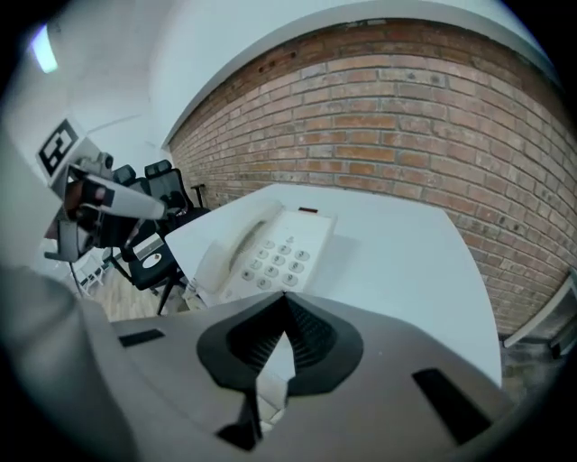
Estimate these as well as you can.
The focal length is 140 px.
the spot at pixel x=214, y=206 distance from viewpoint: 57.5 inches.
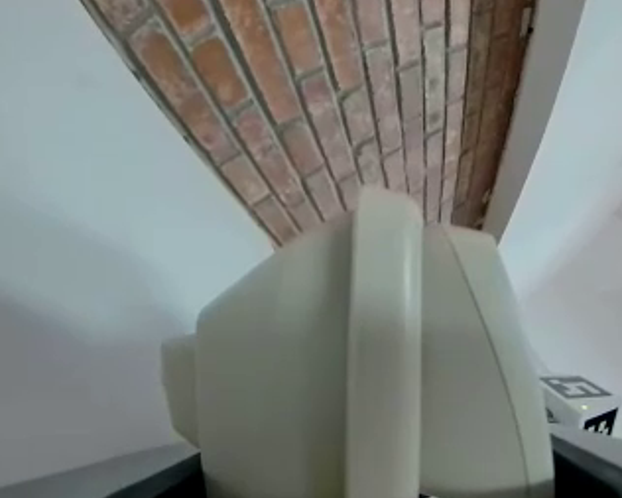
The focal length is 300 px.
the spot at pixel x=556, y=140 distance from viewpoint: 23.2 inches.
